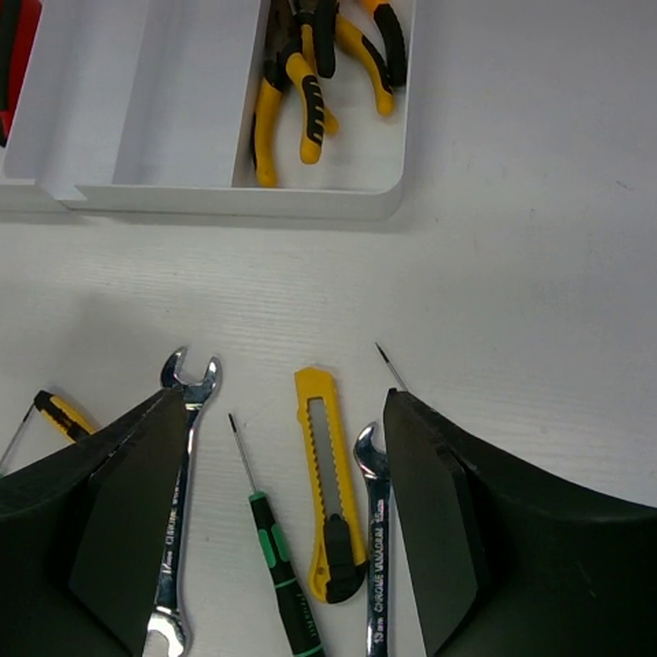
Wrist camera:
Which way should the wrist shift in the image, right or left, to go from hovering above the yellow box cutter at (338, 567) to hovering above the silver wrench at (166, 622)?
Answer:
Left.
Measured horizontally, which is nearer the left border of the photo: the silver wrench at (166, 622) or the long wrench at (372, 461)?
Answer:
The silver wrench.
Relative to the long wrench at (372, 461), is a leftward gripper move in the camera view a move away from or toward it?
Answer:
Away from.
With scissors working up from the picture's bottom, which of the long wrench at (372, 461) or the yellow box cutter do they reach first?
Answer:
The yellow box cutter.
